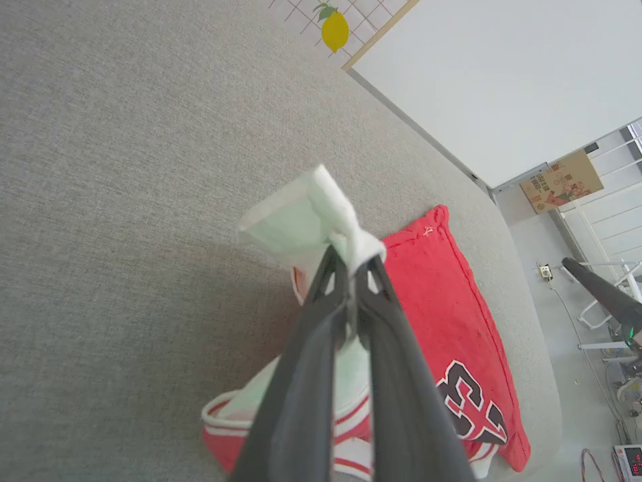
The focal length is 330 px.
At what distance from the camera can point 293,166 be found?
0.27 meters

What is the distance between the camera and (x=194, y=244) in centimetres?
19.5

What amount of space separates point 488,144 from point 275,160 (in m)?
1.42

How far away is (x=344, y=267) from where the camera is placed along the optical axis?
0.09 meters

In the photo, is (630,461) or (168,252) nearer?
(168,252)

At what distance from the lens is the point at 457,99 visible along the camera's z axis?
116.2cm

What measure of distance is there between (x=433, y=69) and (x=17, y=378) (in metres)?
1.22

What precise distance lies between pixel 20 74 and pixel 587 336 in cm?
307.5

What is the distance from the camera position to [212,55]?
0.836 feet

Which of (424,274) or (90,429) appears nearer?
(90,429)

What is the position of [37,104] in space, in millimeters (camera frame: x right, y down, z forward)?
(-143, -69, 164)

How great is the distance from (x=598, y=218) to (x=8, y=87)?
12.222 ft

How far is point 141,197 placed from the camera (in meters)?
0.18

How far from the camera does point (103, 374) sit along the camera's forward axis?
154mm

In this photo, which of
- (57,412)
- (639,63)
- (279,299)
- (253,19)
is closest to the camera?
(57,412)

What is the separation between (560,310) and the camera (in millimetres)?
2080

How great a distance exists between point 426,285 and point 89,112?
12.22 inches

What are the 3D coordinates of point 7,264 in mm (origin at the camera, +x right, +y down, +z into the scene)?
(-134, 10, 141)

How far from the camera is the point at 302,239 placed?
114 millimetres

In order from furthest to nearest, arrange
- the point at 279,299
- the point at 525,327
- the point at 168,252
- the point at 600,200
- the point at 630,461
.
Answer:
the point at 600,200 → the point at 630,461 → the point at 525,327 → the point at 279,299 → the point at 168,252

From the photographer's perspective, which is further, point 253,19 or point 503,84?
point 503,84

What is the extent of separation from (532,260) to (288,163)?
231.2cm

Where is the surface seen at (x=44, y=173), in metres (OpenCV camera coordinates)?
(-0.133, -0.033, 0.158)
